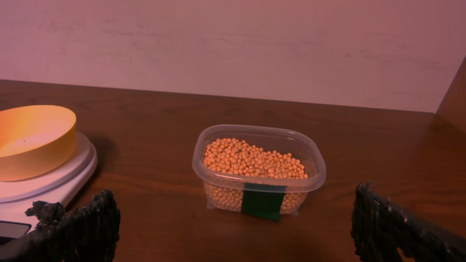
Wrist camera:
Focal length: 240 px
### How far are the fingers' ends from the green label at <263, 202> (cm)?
Approx. 19 cm.

